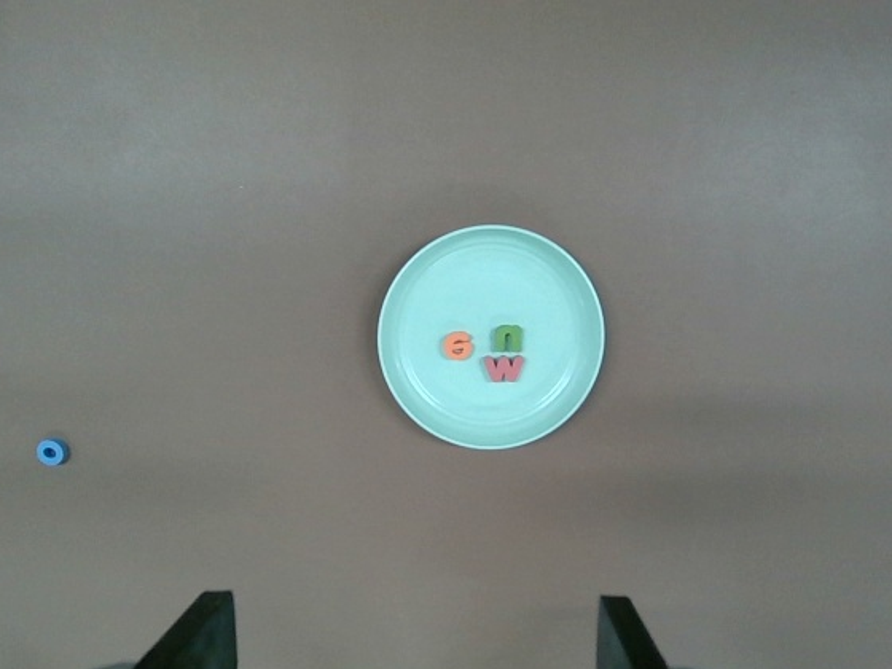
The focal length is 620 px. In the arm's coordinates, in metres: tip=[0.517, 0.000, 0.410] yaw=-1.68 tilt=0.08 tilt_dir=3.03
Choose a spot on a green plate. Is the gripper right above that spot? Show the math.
Green plate: pixel (492, 271)
Going straight down, the gripper lands at: (446, 363)
Offset right in the image ≈ 0.043 m
Offset up in the image ≈ 0.081 m
Image right, in the arm's axes = (cos(yaw), sin(yaw)) = (cos(-1.68), sin(-1.68)) = (-0.109, -0.994)
Image up, in the arm's axes = (-sin(yaw), cos(yaw)) = (0.994, -0.109)
Move = offset right × image right + offset up × image up = 0.043 × (-0.109, -0.994) + 0.081 × (0.994, -0.109) = (0.076, -0.052) m
Target = tip + move = (0.517, 0.000) + (0.076, -0.052) = (0.593, -0.052) m
Distance to move = √(0.076² + (-0.052)²) = 0.092 m
Lined up (within 0.02 m)? 0.092 ≥ 0.02, so no
